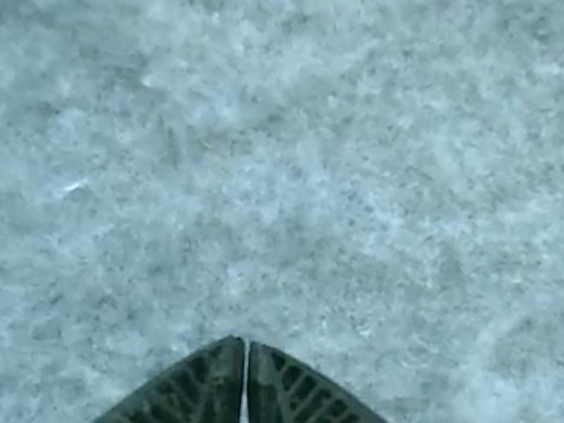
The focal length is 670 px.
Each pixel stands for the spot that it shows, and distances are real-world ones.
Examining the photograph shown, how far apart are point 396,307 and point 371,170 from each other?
0.029 metres

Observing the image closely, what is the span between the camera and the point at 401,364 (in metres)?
0.133

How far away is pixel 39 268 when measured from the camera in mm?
140

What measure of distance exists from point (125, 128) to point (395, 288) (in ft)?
0.216

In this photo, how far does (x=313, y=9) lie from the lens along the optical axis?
0.481 ft

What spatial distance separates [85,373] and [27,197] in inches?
1.52

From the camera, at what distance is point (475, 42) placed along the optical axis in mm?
144

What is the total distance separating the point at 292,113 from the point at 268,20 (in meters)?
0.022

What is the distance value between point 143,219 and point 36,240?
2.3cm

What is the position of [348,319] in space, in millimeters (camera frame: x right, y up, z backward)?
(14, -22, -135)

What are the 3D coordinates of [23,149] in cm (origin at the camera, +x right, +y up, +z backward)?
(-5.5, 1.3, -14.4)

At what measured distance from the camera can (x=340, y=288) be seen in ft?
0.447

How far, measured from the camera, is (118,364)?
136 millimetres

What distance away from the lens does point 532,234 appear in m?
0.136

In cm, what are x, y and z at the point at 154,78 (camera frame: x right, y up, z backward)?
(-2.7, 2.9, -14.6)

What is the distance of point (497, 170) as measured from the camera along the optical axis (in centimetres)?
13.9

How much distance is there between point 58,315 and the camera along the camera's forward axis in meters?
0.138
